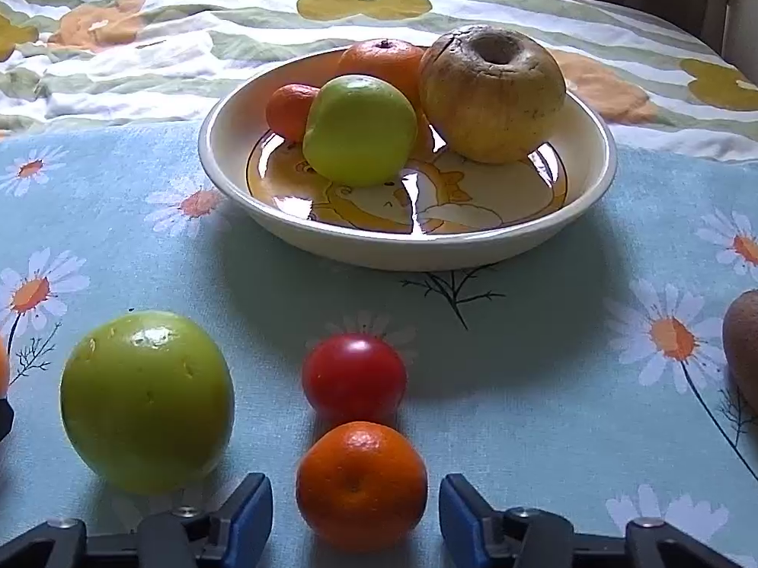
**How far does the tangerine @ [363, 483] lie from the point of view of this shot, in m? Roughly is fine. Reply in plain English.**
Looking through the camera, the tangerine @ [363, 483] is about 0.14 m away.

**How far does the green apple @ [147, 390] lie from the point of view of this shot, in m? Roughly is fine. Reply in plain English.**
Looking through the camera, the green apple @ [147, 390] is about 0.15 m away.

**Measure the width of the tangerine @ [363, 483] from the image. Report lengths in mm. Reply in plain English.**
Side to side, the width of the tangerine @ [363, 483] is about 36 mm.

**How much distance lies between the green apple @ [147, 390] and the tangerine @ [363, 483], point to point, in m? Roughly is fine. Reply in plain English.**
The straight-line distance between the green apple @ [147, 390] and the tangerine @ [363, 483] is 0.06 m.

